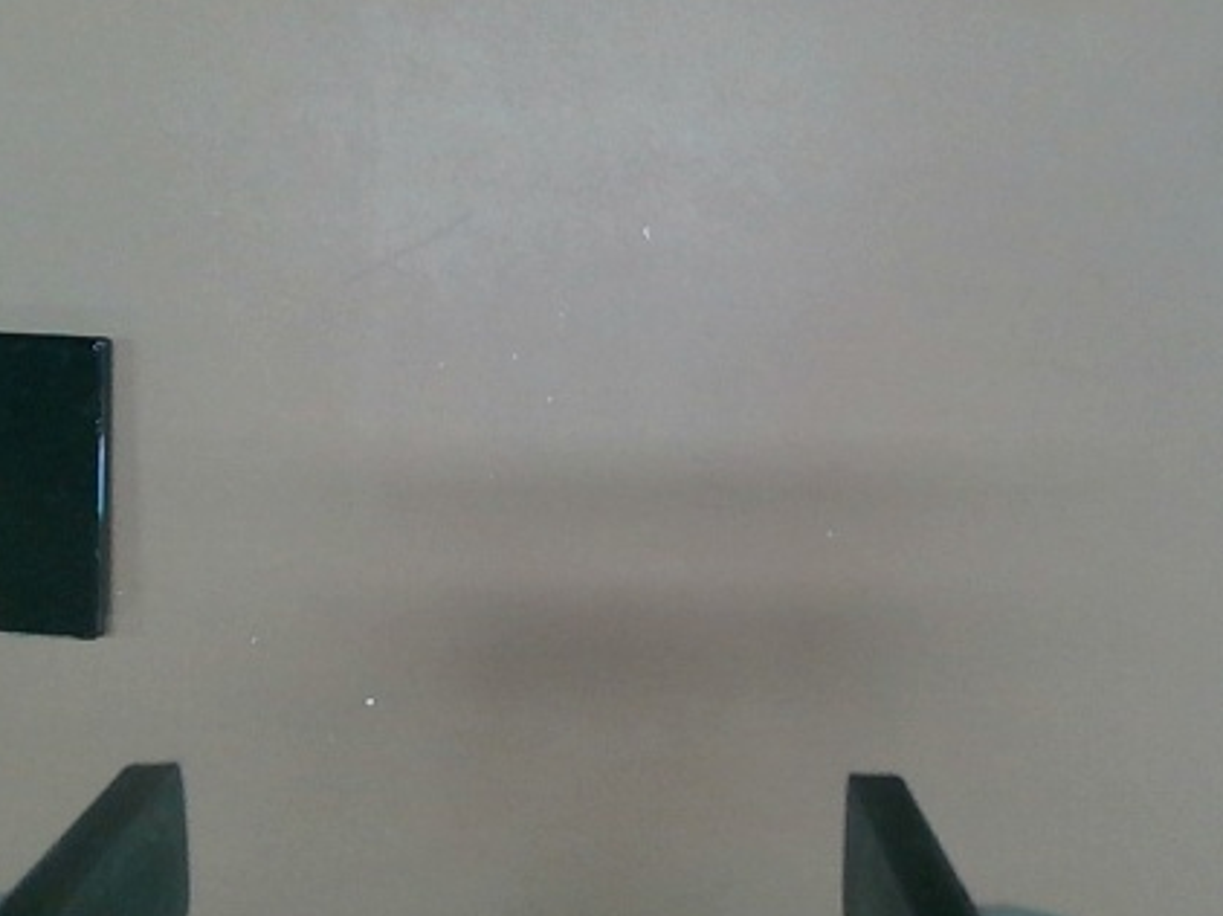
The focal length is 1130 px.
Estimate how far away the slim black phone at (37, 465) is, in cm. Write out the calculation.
True size ≈ 15.7 cm
Opposite edges: (35, 632), (39, 334)
Size in pixels = √((39 − 35)² + (632 − 334)²) = 298 px
Depth = focal length × true size ÷ size in pixels = 1130 × 15.7 ÷ 298 = 59.5 cm
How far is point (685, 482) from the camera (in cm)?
57.9
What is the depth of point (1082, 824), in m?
0.596
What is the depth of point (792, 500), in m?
0.580
